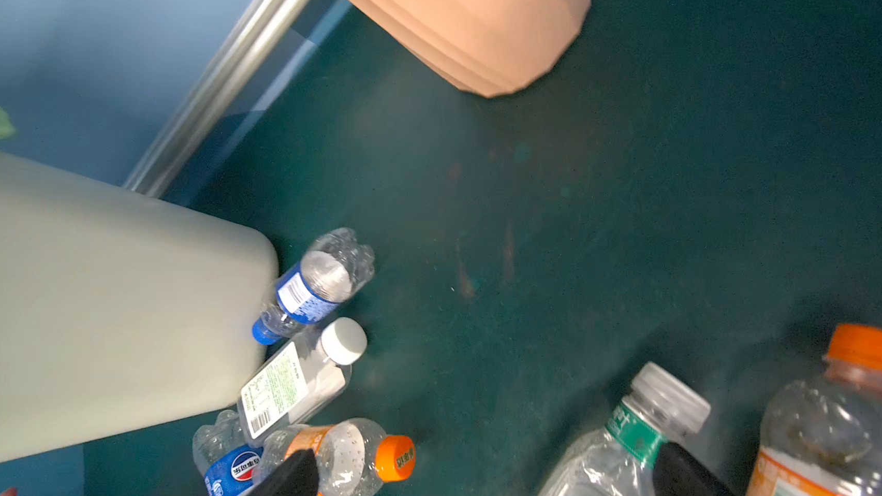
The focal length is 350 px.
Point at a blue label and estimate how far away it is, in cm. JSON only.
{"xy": [244, 465], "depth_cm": 34.6}
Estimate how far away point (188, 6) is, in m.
0.380
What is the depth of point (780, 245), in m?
0.215
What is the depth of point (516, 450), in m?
0.270
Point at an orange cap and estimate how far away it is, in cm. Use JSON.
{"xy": [396, 457], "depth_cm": 27.1}
